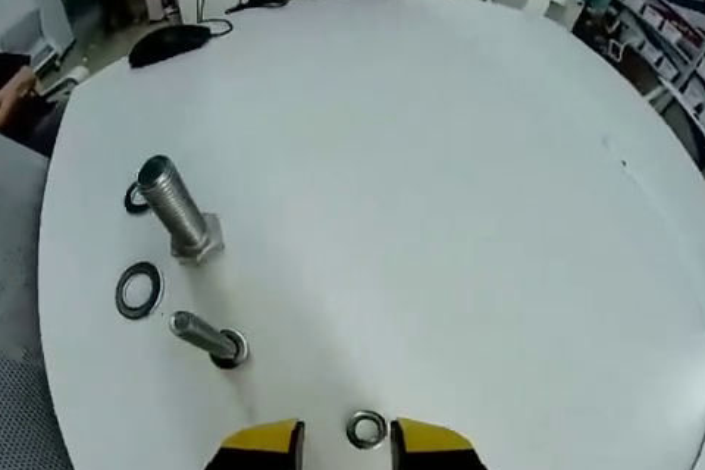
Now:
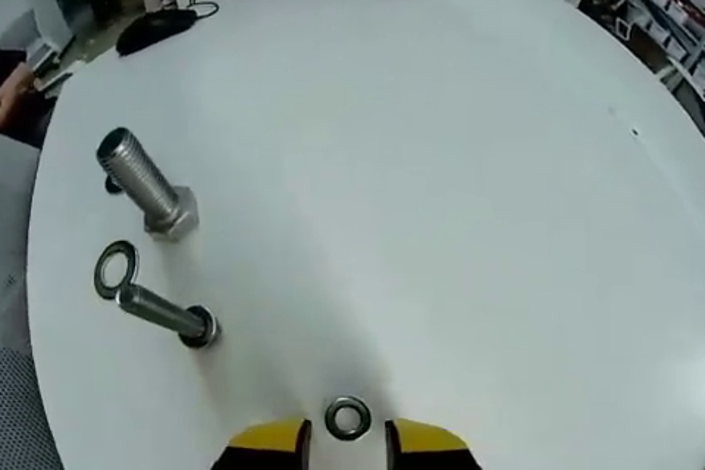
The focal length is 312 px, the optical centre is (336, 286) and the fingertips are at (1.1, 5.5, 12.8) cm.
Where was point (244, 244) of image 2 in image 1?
[270, 272]
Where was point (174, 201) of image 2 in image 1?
[202, 229]
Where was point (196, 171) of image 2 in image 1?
[215, 193]
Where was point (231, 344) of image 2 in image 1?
[258, 365]
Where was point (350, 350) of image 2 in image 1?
[366, 369]
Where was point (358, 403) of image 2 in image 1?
[377, 416]
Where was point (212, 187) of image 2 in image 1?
[233, 210]
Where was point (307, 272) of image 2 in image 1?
[329, 299]
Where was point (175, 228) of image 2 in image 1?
[203, 254]
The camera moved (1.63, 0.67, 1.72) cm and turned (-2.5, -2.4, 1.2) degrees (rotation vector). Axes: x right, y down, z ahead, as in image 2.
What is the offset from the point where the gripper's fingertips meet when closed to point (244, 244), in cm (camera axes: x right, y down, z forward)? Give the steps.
In image 1: (270, 272)
Lens distortion: small
Corrected for the turn = (270, 272) rotated by (2.5, 2.4, -1.2) degrees = (283, 260)
Parallax in x = 283 - 244 = 39 px
Pixels from centre = 283 - 336 = -53 px
Depth = (focal length * move right - pixels from centre * move ahead) / parallax = (312 * 1.63 - (-53) * 1.72) / 39 = (508.56 - (-91.16)) / 39 = 599.72 / 39 = 15.4 cm
Right of the camera: about -4.7 cm
Down from the camera: about -2.2 cm
From the fingertips = (right, down, depth) - fingertips = (-4.7, -2.2, 15.4) - (1.1, 5.5, 12.8) = (-5.8, -7.7, 2.6) cm
Would closing now pinch that exact spot? no
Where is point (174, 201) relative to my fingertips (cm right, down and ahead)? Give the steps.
In image 1: (202, 229)
Lens distortion: too large to triangulate
Depth by eye: about 13.5 cm
Right of the camera: about -8.0 cm
Down from the camera: about -4.2 cm
From the fingertips = (right, down, depth) - fingertips = (-8.0, -4.2, 13.5) - (1.1, 5.5, 12.8) = (-9.1, -9.7, 0.7) cm
Would closing now pinch that exact spot? no
